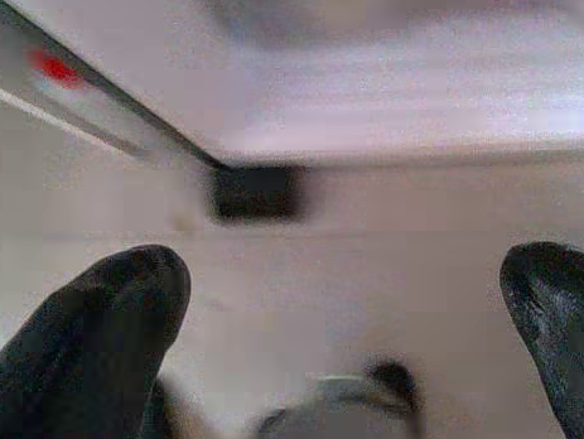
camera distance: the surface at (186, 276) less than the surface at (99, 32)? Answer in JSON.
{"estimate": true}
camera distance: the surface at (297, 345) less than the surface at (203, 110)? Answer in JSON.
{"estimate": false}
camera distance: the surface at (97, 328) less than the surface at (438, 75)? Answer in JSON.
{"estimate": true}
distance from the surface at (203, 110) to the surface at (99, 32), in m? Answer in JSON.
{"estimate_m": 0.18}
Under 0.9 metres from the camera, the surface at (240, 59)? Answer in JSON.
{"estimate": true}
